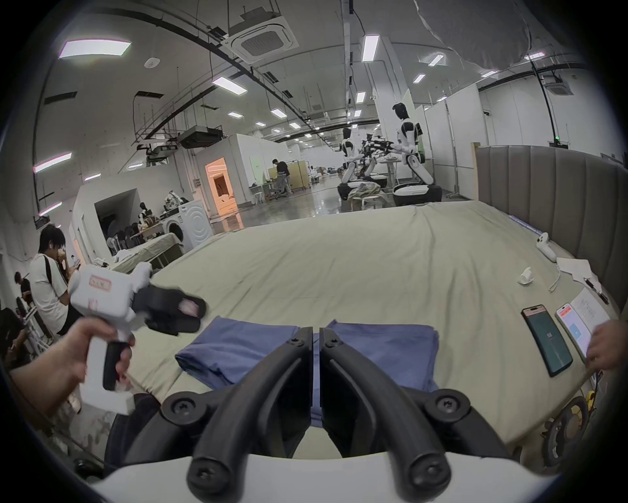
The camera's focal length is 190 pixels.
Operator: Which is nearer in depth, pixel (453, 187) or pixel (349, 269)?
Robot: Pixel (349, 269)
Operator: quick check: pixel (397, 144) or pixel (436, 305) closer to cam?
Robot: Pixel (436, 305)
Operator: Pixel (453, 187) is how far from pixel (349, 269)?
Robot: 343.4 cm
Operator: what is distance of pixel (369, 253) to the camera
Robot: 57.2 cm
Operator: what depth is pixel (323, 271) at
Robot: 52.6 cm
